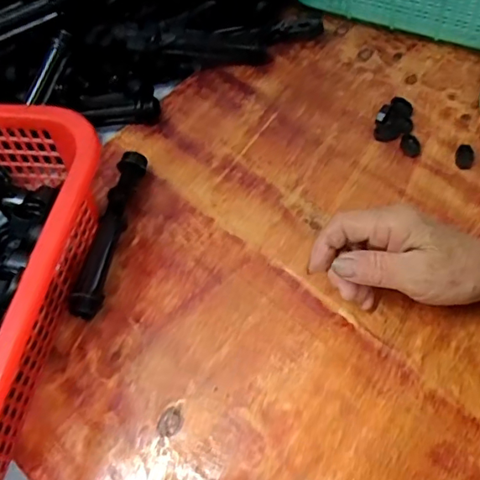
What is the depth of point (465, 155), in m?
0.427
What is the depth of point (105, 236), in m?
0.388
